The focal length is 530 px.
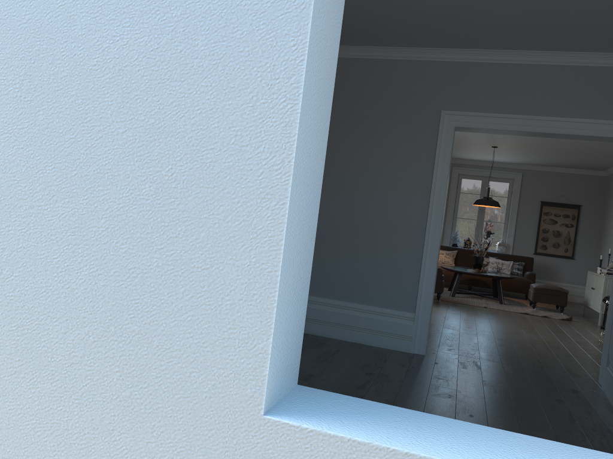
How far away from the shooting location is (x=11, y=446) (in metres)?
1.09

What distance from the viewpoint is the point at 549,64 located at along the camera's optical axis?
14.8 feet

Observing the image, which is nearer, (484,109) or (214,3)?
(214,3)

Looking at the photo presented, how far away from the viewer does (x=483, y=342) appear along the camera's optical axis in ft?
18.6

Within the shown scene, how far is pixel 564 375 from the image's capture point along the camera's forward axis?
4654 mm

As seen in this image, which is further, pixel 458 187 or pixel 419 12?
pixel 458 187

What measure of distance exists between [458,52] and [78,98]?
4250mm

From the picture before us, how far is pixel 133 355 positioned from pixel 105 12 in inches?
26.4

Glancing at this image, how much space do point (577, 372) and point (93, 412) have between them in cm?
488

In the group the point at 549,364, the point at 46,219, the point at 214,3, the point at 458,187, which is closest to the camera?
the point at 214,3

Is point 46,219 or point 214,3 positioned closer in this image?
point 214,3

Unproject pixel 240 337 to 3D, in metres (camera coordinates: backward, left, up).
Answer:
(-0.95, 0.12, -0.20)

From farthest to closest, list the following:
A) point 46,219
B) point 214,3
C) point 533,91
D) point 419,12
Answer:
point 533,91, point 419,12, point 46,219, point 214,3

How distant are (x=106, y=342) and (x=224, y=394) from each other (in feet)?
0.86

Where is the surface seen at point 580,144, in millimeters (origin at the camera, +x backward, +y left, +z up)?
(-8338, -4302, 1276)

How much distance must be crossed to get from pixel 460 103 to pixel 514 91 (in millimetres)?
455

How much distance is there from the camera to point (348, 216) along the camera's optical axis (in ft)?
16.4

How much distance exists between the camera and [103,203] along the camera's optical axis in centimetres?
104

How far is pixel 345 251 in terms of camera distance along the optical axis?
5.01m

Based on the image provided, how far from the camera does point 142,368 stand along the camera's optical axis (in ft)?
3.30

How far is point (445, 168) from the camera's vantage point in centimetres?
475

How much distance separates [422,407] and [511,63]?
3032 millimetres

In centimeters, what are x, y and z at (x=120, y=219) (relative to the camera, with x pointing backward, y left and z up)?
(-102, 36, 1)
